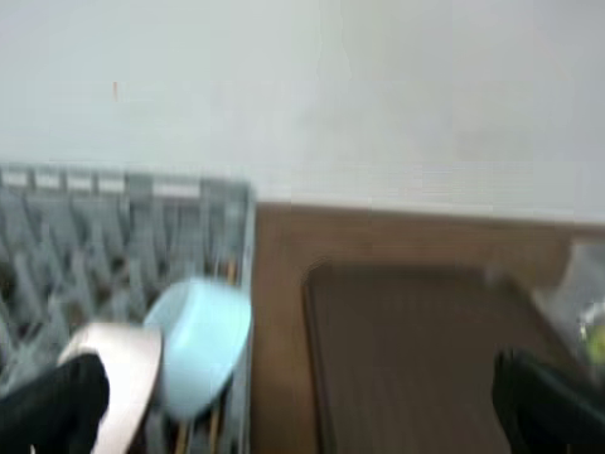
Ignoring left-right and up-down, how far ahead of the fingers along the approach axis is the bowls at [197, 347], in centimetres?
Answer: Still 16.4 cm.
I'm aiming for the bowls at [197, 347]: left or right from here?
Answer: Should be left.
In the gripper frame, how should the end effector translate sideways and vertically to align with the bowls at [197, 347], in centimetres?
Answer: Go 7.2 cm left and 14.2 cm down.
